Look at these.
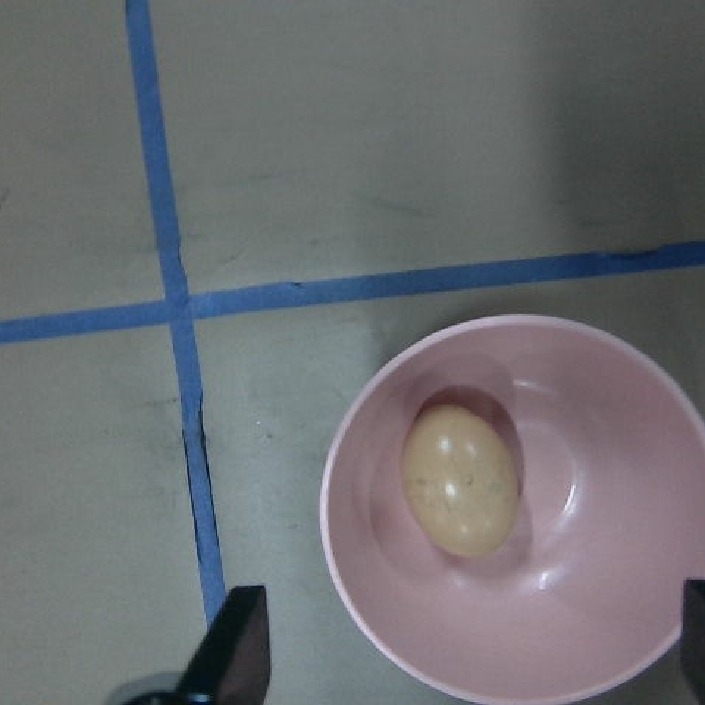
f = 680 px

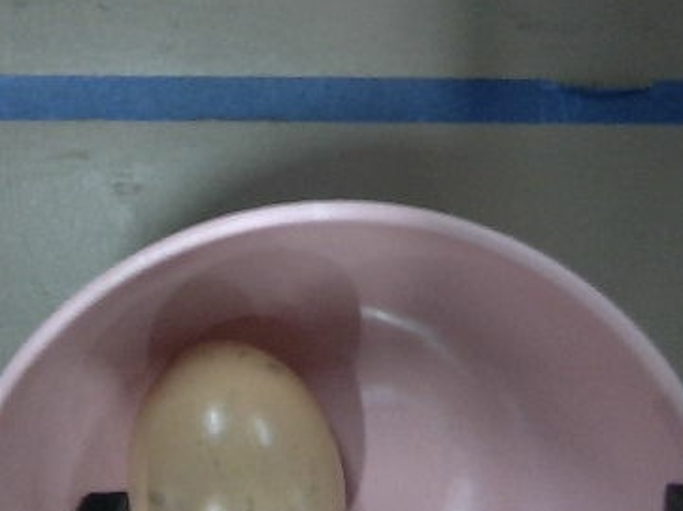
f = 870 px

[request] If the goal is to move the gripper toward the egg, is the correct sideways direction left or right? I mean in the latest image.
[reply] left
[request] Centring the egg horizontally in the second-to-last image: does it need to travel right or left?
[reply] left
